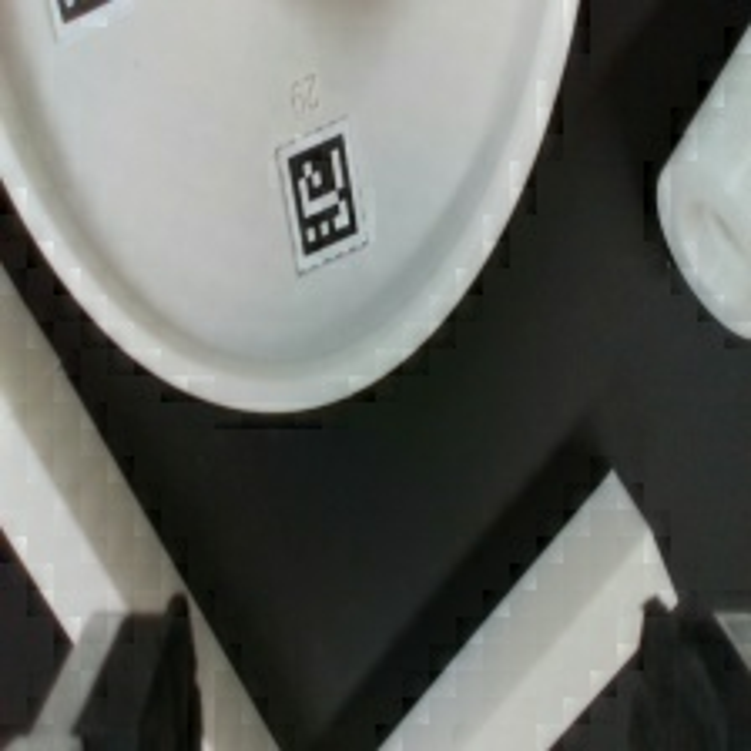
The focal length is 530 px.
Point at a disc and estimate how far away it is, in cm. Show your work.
Location: (266, 206)
Endpoints: (18, 206), (511, 206)
Size in pixels = 511 - 18 = 493 px
Physical size ≈ 16.3 cm
Depth = focal length * physical size / size in pixels = 530 * 16.3 / 493 = 17.5 cm
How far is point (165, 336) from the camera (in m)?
0.19
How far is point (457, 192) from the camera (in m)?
0.18
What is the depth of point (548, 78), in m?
0.18
